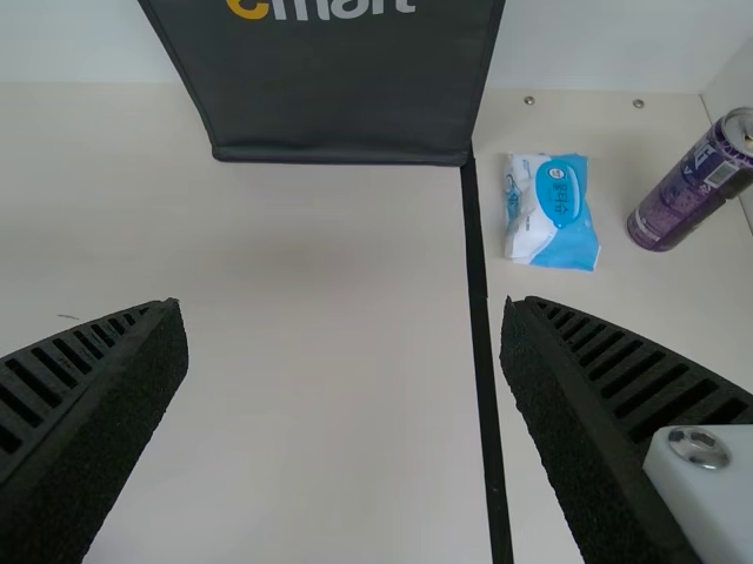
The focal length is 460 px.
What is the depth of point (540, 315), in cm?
10.2
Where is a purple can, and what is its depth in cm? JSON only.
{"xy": [694, 181], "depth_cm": 40.4}
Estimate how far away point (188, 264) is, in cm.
48.5
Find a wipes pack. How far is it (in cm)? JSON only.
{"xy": [552, 212], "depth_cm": 45.3}
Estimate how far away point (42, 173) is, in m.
0.53
